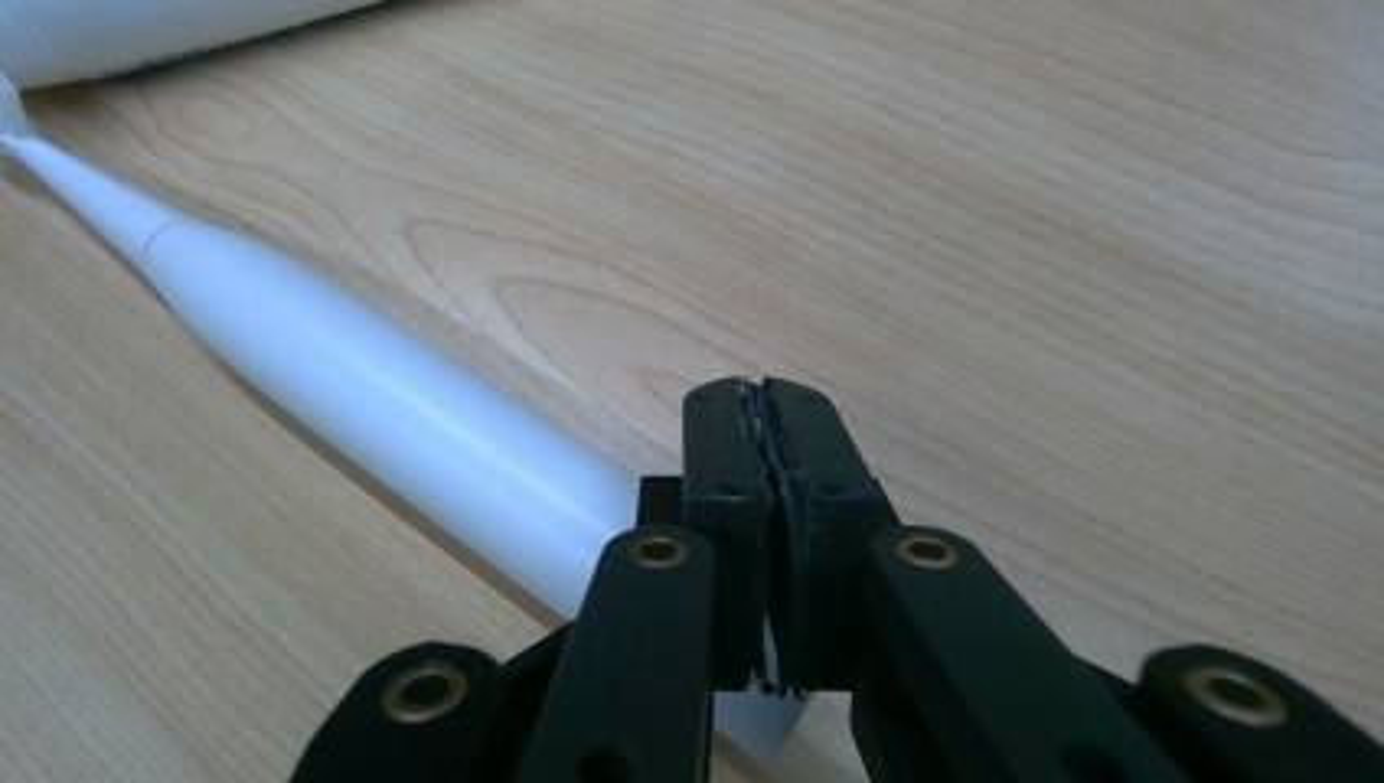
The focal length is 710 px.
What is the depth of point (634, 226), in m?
0.159
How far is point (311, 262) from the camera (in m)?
0.158
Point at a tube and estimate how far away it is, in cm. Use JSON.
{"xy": [70, 40], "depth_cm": 16.6}
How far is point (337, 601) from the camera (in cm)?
12.6
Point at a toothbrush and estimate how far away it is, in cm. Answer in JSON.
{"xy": [474, 458], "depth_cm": 12.2}
